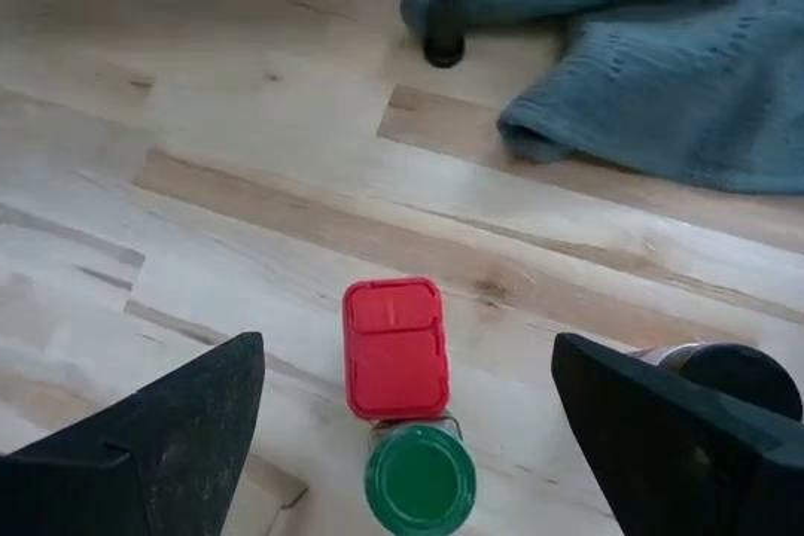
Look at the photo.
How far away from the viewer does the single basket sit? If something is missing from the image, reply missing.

missing

How far forward along the tool axis does the red boxy spice sit relative to the gripper's fingertips? If something is missing from the image, reply missing.

approx. 106 mm

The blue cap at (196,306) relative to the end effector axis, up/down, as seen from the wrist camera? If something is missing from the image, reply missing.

missing

